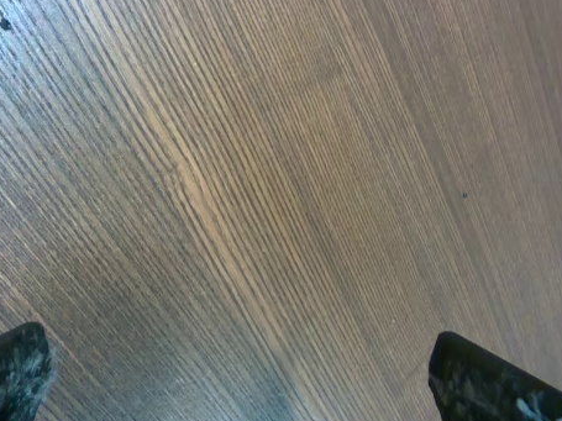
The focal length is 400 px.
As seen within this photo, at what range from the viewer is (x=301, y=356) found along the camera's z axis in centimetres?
18.0

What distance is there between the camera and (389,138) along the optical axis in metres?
0.210

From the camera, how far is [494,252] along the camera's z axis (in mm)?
272

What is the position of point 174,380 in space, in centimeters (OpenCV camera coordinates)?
(-3.9, 6.3, 14.5)

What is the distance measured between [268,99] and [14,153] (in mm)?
96

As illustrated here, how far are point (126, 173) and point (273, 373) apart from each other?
4.06 inches

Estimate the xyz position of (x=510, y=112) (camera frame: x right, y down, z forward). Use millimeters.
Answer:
(153, -65, 280)

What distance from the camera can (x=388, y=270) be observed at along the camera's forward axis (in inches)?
8.35

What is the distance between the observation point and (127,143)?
13.3 centimetres

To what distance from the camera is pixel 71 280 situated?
0.123 m

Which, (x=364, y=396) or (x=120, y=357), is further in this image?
(x=364, y=396)

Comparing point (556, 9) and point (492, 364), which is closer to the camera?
point (492, 364)

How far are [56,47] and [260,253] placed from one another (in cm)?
10.4

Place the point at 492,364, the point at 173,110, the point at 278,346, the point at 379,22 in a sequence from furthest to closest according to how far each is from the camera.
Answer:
the point at 379,22
the point at 278,346
the point at 173,110
the point at 492,364

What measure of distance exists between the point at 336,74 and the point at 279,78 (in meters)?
0.033

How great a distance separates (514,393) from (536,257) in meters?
0.276

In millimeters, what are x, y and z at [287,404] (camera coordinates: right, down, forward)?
(2, 85, 176)

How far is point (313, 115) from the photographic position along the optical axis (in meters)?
0.180

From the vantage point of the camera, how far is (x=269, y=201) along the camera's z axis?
168 mm

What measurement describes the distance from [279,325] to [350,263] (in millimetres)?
47

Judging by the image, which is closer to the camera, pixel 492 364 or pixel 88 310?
pixel 492 364

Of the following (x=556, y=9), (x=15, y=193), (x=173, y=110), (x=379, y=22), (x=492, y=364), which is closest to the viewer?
(x=492, y=364)

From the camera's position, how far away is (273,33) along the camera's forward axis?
6.57 inches
